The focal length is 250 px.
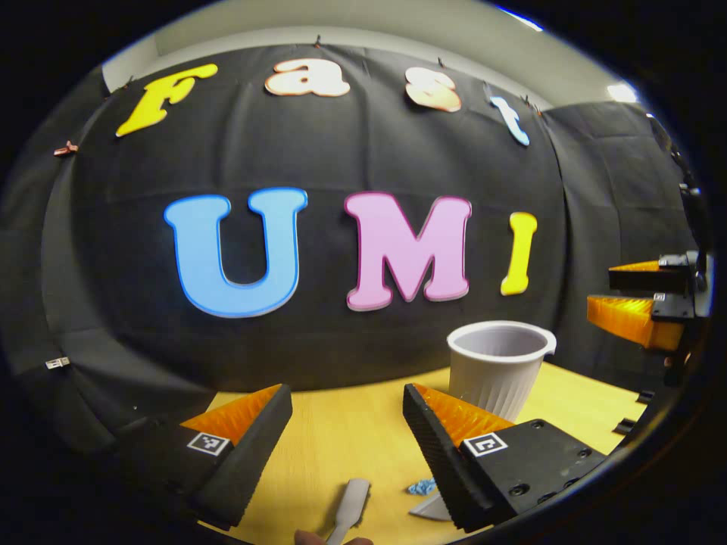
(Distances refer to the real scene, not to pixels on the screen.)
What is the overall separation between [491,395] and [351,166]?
1.970ft

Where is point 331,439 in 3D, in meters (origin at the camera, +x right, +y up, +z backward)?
(-0.064, -0.417, -0.411)

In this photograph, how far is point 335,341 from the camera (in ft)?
1.81

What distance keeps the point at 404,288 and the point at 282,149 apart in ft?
1.48

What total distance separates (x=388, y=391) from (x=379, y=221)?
522 millimetres

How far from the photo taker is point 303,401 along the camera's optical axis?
56.0cm

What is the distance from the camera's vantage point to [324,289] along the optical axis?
1.711 ft

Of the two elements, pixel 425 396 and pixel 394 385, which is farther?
pixel 394 385

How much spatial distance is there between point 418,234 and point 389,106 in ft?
1.28

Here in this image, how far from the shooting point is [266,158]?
1.402 feet

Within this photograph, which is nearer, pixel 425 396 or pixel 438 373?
pixel 425 396

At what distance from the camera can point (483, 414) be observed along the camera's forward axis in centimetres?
9.1

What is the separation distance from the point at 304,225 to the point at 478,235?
45.8cm

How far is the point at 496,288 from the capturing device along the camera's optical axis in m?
0.66

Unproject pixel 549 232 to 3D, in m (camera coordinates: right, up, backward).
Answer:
(0.712, 0.178, -0.713)

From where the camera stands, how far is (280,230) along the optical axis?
462 millimetres

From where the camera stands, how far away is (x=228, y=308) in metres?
0.46

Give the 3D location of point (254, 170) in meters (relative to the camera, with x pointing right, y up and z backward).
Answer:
(-0.223, 0.242, -0.424)

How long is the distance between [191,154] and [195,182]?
0.08m

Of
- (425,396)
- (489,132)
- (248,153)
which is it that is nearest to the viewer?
(425,396)

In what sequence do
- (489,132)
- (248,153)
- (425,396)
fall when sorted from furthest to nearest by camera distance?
1. (489,132)
2. (248,153)
3. (425,396)

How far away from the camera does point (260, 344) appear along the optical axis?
50.6 cm

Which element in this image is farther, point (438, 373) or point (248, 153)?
point (438, 373)
